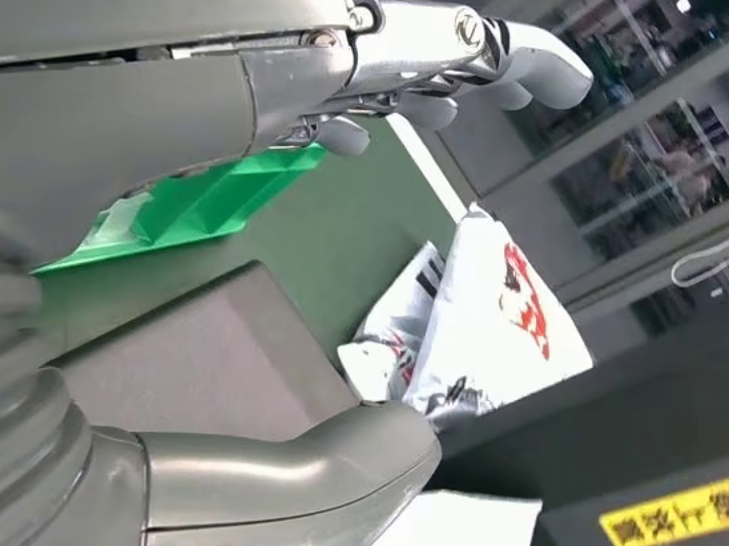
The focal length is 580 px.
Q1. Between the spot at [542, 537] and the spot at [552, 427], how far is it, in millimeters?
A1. The vector from the spot at [552, 427] to the spot at [542, 537] has a length of 66 millimetres.

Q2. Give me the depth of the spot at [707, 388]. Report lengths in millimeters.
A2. The scene depth at the spot at [707, 388] is 225 millimetres.

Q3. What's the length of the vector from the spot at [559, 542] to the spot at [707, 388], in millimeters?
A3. A straight line from the spot at [559, 542] to the spot at [707, 388] would be 114 millimetres long.

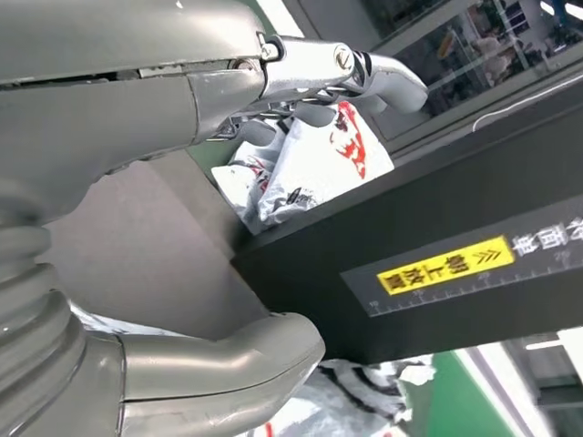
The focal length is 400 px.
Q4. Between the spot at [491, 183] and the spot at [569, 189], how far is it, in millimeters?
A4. The vector from the spot at [569, 189] to the spot at [491, 183] has a length of 40 millimetres.

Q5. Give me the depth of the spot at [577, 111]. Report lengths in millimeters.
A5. The scene depth at the spot at [577, 111] is 190 millimetres.

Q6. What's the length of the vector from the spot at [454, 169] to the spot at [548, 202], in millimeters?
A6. A straight line from the spot at [454, 169] to the spot at [548, 202] would be 56 millimetres long.

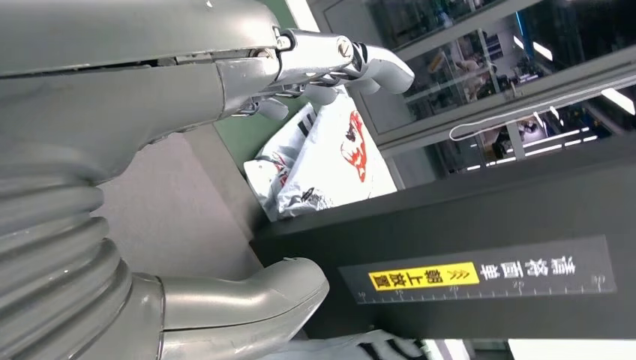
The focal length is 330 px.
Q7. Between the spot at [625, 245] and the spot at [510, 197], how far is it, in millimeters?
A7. The vector from the spot at [510, 197] to the spot at [625, 245] has a length of 74 millimetres.

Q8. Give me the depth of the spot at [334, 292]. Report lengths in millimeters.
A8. The scene depth at the spot at [334, 292] is 331 millimetres.

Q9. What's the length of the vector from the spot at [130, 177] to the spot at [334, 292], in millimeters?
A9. A straight line from the spot at [130, 177] to the spot at [334, 292] would be 216 millimetres long.

